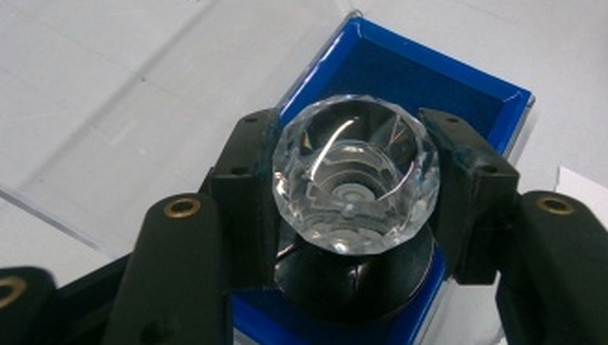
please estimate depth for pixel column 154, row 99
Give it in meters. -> 0.185
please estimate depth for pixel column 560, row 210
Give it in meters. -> 0.073
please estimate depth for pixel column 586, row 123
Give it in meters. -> 0.166
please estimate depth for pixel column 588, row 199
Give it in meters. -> 0.151
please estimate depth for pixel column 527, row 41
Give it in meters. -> 0.187
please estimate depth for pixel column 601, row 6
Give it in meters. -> 0.193
